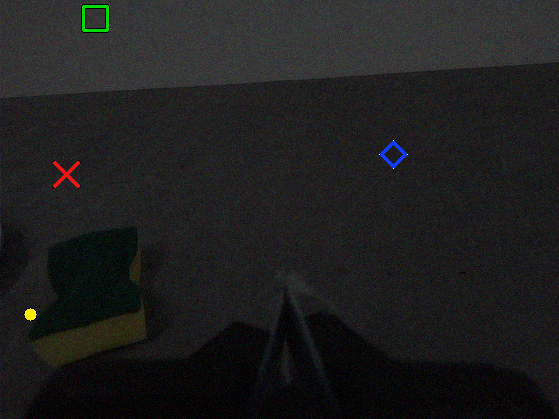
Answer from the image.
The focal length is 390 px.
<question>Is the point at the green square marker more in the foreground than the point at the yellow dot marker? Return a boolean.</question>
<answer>false</answer>
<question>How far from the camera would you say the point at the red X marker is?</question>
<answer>0.495m</answer>
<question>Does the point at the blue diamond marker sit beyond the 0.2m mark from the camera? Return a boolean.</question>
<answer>true</answer>
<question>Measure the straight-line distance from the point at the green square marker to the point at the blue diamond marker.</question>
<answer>0.624m</answer>
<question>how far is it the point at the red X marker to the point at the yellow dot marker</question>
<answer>0.244m</answer>
